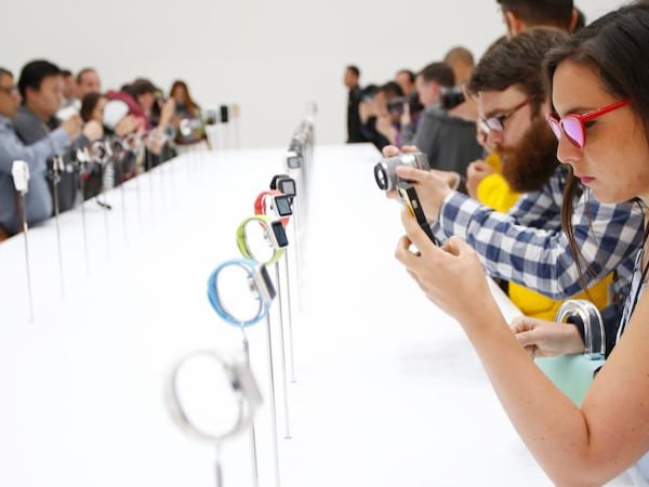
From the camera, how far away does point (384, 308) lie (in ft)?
5.48

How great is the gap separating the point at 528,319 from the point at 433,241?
332 millimetres

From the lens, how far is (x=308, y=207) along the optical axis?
2939 millimetres

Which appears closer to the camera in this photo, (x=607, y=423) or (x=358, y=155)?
(x=607, y=423)

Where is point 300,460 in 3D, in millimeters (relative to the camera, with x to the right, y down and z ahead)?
(-29, 260, 1003)

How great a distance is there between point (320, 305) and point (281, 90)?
25.3 feet

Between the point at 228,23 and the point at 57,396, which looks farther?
the point at 228,23

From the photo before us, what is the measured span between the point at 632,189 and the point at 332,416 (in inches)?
19.6

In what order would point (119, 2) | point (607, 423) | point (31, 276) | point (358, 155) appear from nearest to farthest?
point (607, 423)
point (31, 276)
point (358, 155)
point (119, 2)

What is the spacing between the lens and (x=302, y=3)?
887 cm

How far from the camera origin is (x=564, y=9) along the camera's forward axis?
202cm

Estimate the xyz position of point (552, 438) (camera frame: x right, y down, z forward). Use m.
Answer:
(0.21, 0.18, 0.77)

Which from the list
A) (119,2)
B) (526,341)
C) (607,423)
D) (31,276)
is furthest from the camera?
(119,2)

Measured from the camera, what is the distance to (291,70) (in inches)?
359

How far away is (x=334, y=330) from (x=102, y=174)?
1868 mm

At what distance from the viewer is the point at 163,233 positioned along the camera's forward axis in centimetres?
254

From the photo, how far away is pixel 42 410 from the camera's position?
3.94 ft

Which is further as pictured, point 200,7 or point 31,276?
point 200,7

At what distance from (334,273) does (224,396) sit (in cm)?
134

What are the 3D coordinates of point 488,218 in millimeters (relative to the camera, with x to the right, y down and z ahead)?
(288, -45, 1469)

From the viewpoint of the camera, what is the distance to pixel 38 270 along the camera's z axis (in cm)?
216

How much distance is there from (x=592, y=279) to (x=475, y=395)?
280mm

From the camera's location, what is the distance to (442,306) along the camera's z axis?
877mm
